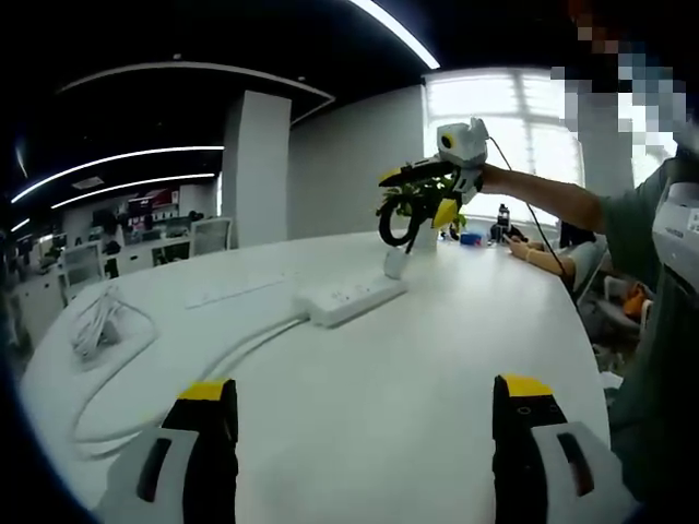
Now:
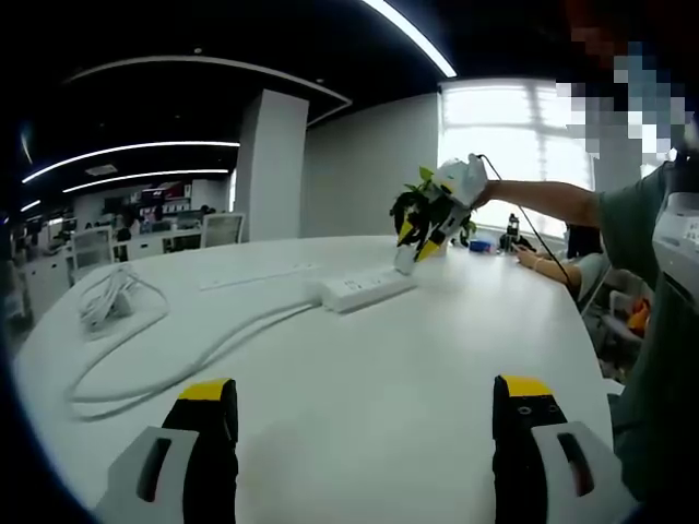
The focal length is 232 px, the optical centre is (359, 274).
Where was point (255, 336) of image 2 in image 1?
[245, 358]
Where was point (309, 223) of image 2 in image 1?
[296, 223]
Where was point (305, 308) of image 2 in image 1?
[293, 324]
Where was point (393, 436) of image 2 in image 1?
[388, 459]
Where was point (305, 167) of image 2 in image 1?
[290, 167]
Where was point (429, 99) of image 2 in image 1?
[413, 92]
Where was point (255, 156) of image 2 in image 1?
[239, 159]
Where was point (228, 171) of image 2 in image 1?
[214, 175]
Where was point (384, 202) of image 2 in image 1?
[371, 198]
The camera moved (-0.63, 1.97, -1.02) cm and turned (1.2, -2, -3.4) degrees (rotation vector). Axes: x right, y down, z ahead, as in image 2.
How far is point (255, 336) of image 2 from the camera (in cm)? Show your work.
Match in image 1: (245, 358)
Lens distortion: too large to triangulate
Depth by eye ≈ 22.6 cm
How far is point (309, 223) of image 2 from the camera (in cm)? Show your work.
Match in image 1: (296, 223)
Lens distortion: small
With the camera's turn undone = (296, 223) rotated by (-1.2, 2, 3.4) degrees = (308, 225)
Disparity in y = 225 - 223 = 2 px, too small to triangulate
Depth by eye ≈ 378.7 cm
